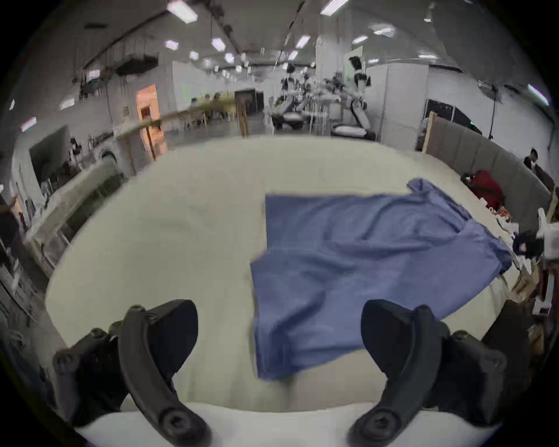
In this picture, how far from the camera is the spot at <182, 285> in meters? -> Around 0.2 m
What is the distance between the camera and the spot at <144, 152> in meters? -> Around 1.8 m
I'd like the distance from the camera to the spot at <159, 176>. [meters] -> Around 0.6 m
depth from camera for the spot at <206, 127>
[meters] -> Around 5.0 m
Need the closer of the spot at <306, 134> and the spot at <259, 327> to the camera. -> The spot at <259, 327>
